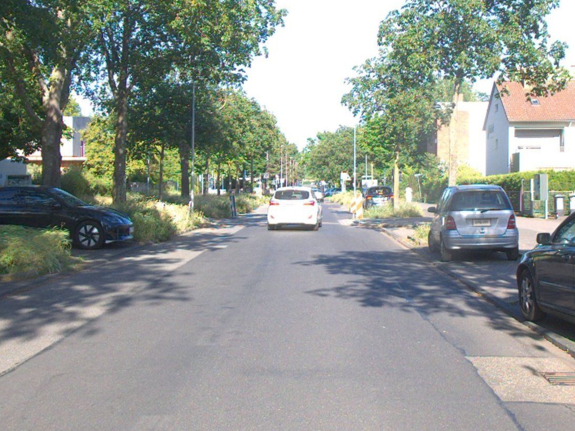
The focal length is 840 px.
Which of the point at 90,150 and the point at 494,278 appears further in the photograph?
the point at 90,150

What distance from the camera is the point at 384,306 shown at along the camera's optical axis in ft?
36.3

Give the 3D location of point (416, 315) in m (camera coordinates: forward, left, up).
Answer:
(10.50, -1.61, -1.19)

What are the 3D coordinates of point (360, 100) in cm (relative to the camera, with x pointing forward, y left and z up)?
(4213, -367, 553)

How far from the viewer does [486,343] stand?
8.60 metres

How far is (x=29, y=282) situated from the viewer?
1395 cm

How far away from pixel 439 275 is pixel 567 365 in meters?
7.70

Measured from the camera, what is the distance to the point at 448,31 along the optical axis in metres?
22.1

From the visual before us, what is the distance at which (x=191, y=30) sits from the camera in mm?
25256

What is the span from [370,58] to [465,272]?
25.4 metres

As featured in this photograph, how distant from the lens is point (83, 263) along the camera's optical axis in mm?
17297

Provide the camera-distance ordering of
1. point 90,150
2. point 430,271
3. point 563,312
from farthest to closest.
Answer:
point 90,150
point 430,271
point 563,312

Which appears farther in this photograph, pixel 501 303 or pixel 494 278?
pixel 494 278

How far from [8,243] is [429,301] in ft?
26.6

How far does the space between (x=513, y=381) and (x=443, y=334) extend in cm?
204

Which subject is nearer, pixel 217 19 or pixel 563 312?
pixel 563 312

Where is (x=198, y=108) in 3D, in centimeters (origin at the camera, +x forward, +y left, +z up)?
(4137, 433, 501)

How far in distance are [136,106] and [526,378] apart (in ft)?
116

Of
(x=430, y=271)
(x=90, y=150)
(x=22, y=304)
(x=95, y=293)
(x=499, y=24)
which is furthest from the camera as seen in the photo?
(x=90, y=150)

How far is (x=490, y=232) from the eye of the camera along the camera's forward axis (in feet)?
58.0

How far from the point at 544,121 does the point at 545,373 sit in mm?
56193

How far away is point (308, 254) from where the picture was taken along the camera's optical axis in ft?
62.0

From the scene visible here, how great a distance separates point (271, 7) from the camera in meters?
32.1
